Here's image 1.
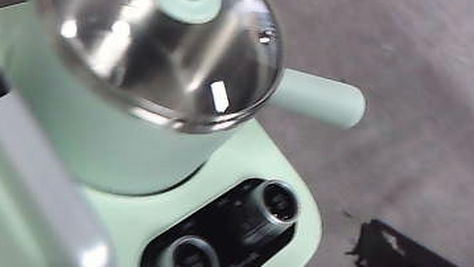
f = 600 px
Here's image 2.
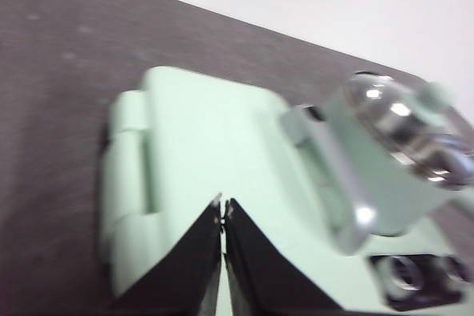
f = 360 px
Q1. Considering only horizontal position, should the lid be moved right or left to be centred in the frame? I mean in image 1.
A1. Right

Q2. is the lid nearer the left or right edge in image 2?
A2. Right

